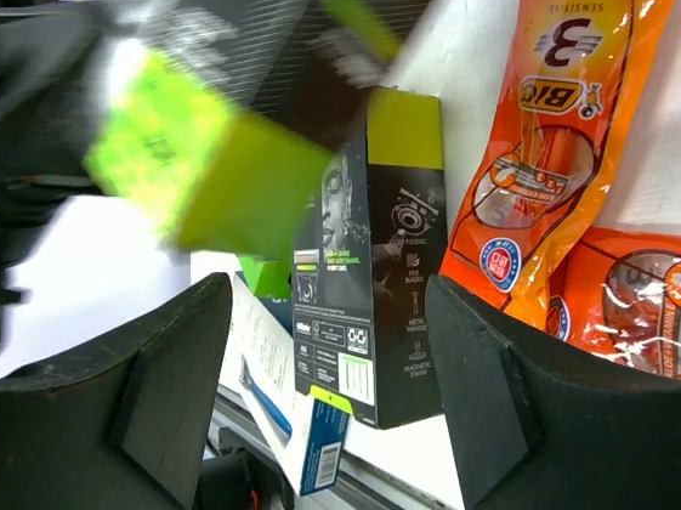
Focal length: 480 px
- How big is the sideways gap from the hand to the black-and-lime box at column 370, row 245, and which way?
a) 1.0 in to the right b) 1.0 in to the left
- a
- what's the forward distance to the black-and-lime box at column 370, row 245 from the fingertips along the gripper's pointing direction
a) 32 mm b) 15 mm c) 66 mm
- c
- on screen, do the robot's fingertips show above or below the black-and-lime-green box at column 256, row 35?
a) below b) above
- a
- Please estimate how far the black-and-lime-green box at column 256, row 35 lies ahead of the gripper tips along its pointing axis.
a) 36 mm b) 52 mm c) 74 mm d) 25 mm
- a
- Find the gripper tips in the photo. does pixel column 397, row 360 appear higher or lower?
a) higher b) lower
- b
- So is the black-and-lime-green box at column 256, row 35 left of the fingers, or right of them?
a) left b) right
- a
